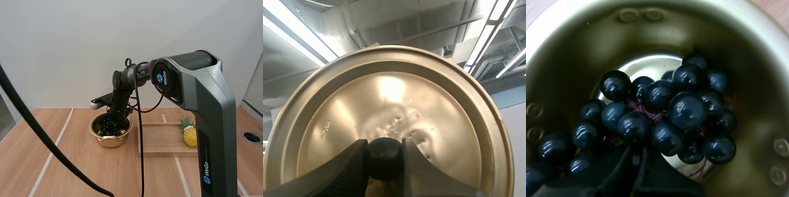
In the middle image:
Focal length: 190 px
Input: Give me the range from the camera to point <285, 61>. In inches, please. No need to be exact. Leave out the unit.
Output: 90
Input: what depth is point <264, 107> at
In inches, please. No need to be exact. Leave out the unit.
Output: 187
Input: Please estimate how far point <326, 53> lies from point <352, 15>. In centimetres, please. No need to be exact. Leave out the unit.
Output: 50
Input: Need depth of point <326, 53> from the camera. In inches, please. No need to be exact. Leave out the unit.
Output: 78
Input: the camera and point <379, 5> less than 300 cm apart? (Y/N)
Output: Y.
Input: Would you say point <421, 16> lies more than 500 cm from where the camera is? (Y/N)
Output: N.
